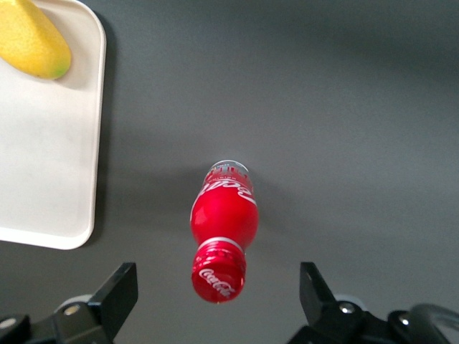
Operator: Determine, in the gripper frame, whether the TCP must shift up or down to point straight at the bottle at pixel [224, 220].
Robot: up
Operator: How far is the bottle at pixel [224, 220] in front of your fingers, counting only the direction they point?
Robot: 2.2 cm
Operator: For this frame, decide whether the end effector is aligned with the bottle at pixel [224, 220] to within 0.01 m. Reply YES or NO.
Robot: NO
